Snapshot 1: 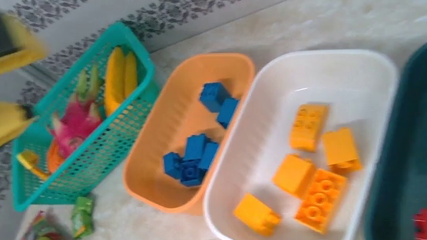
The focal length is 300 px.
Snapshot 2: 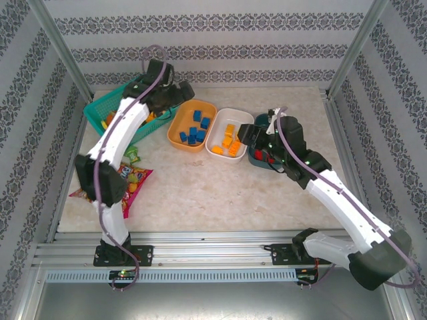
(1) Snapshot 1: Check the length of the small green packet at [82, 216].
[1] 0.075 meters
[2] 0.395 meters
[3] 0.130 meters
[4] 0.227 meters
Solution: 1
